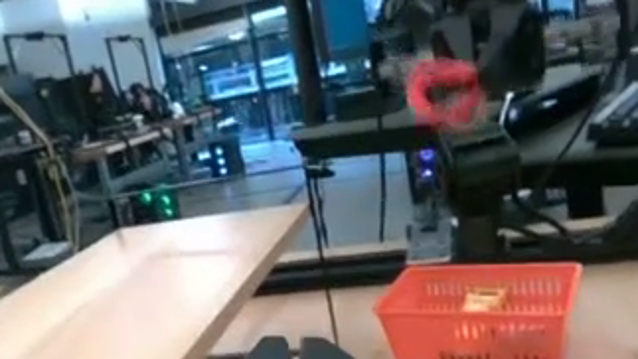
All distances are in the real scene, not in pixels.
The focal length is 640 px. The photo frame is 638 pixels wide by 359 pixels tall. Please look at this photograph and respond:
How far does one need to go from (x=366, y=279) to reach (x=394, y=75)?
1.069 feet

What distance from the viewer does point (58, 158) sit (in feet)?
11.970

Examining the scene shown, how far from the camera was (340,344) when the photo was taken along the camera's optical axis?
0.628m

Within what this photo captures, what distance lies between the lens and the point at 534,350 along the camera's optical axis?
0.513 meters

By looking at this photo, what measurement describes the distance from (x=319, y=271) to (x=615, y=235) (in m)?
0.335

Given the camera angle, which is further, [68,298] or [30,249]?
[30,249]

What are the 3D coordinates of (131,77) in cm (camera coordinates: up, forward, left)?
(73.2, 456.4, 136.0)

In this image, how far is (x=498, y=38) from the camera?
0.485 metres

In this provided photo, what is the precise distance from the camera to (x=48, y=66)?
443.5cm

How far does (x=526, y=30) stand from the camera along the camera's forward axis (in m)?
0.487

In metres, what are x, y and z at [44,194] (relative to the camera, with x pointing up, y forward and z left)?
(-0.083, 3.713, 1.670)

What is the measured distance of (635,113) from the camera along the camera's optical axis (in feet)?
3.304

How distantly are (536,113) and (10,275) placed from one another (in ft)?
10.450

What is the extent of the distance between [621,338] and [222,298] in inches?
14.45

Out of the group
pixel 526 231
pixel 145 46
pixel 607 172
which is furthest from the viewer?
pixel 145 46

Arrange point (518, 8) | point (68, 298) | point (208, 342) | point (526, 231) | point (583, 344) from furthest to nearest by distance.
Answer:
1. point (526, 231)
2. point (583, 344)
3. point (518, 8)
4. point (68, 298)
5. point (208, 342)

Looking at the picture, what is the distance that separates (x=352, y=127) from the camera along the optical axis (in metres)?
1.247

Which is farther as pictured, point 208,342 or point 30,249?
point 30,249

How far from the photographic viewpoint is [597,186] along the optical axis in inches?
39.13

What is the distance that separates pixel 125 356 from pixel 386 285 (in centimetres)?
51.1

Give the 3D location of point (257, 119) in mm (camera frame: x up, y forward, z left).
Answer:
(405, 4422, 433)

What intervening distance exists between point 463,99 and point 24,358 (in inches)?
13.08

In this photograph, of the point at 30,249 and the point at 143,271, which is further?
the point at 30,249
